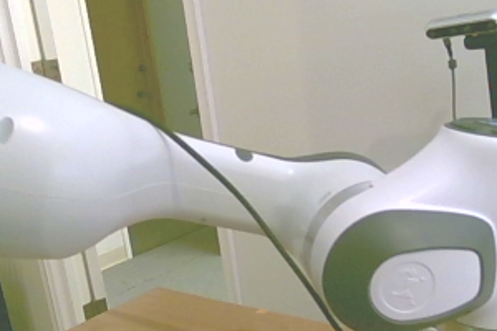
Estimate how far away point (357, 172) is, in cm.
47.6
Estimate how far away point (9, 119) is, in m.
0.339
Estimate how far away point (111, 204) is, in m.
0.375
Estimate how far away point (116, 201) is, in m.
0.378
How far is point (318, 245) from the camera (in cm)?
42.8
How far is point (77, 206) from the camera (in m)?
0.354
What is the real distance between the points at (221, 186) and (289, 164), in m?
0.061
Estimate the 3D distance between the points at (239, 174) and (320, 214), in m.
0.075
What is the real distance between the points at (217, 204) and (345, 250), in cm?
12.4
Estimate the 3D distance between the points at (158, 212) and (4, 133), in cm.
14.5
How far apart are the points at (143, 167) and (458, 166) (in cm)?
19.6
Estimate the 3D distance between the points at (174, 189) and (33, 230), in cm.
13.2
